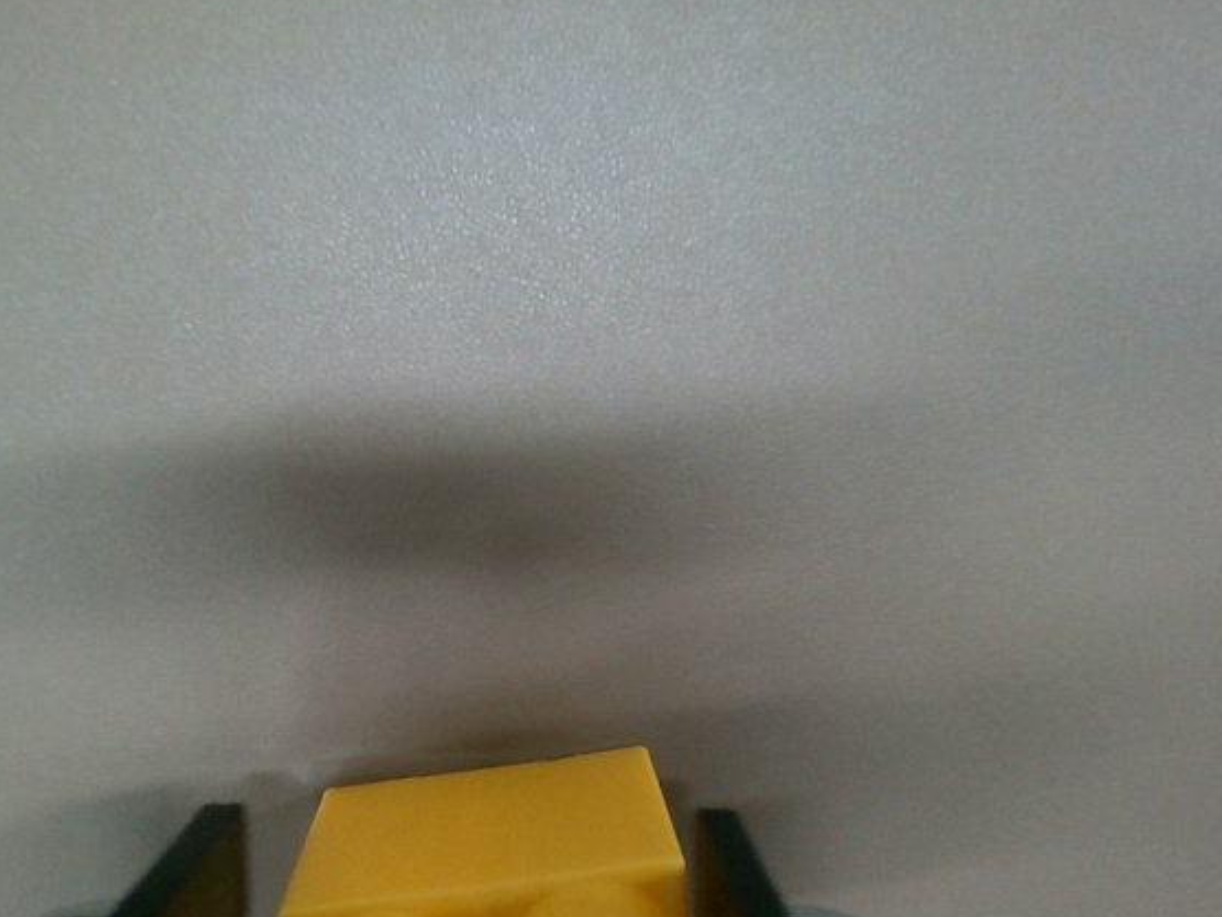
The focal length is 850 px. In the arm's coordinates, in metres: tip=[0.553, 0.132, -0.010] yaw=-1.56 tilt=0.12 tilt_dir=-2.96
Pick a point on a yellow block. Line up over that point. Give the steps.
Yellow block: pixel (497, 898)
Spot straight below the gripper: (472, 835)
Error right in the picture ≈ 0.005 m
Error up in the picture ≈ 0.014 m, after correcting for the viewing angle (in raw pixels, the point is below the landing spot)
Picture right, in the arm's axes = (cos(yaw), sin(yaw)) = (cos(-1.56), sin(-1.56)) = (0.011, -1.000)
Picture up, in the arm's axes = (-sin(yaw), cos(yaw)) = (1.000, 0.011)
Move = error right * picture right + error up * picture up = 0.005 * (0.011, -1.000) + 0.014 * (1.000, 0.011) = (0.014, -0.005) m
New position = tip + move = (0.553, 0.132) + (0.014, -0.005) = (0.567, 0.127) m
Length of the move = sqrt(0.014^2 + (-0.005)^2) = 0.015 m
Lined up to begin with (within 0.02 m)? 0.015 < 0.02, so yes
